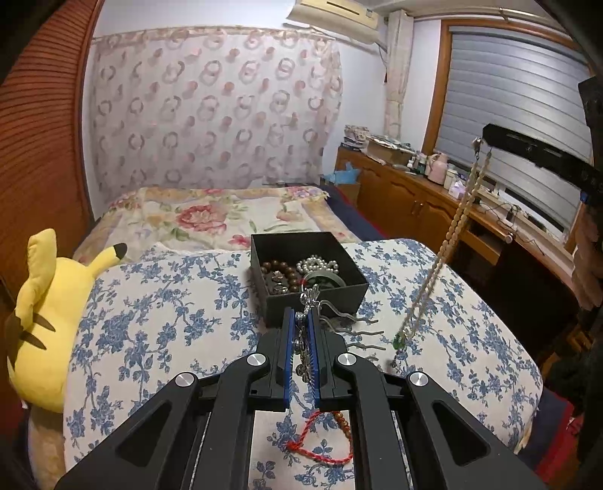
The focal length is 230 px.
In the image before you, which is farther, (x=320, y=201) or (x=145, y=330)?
(x=320, y=201)

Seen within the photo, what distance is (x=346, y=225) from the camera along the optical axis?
1.19 metres

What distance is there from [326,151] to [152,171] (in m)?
1.68

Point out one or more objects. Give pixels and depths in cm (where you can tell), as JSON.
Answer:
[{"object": "red cord bracelet", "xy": [320, 445]}, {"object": "black jewelry box", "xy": [309, 277], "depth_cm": 32.6}, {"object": "brown wooden bead bracelet", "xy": [281, 270]}, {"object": "small green pendant", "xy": [400, 341]}, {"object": "blue-flowered quilt", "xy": [170, 320], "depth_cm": 25.0}, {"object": "long pale bead necklace", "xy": [449, 241]}]

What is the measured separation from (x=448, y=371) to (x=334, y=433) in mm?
177

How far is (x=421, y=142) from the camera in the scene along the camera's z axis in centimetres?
171.2

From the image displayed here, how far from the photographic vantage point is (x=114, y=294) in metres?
0.26

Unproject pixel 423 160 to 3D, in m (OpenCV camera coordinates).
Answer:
(1.029, -0.811, 1.641)

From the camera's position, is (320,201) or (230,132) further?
(230,132)

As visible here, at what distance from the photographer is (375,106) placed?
6.502 feet

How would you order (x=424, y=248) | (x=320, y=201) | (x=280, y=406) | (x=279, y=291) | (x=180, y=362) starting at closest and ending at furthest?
1. (x=280, y=406)
2. (x=180, y=362)
3. (x=279, y=291)
4. (x=424, y=248)
5. (x=320, y=201)

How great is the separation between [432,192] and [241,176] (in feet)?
5.26

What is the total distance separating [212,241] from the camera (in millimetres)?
882

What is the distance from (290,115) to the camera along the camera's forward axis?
181.5 cm

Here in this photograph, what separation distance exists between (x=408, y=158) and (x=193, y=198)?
1.64 metres

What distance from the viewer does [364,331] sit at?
28.4 centimetres

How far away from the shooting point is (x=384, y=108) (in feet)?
6.23

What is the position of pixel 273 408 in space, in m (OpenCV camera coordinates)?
(-0.010, 0.053, 0.068)
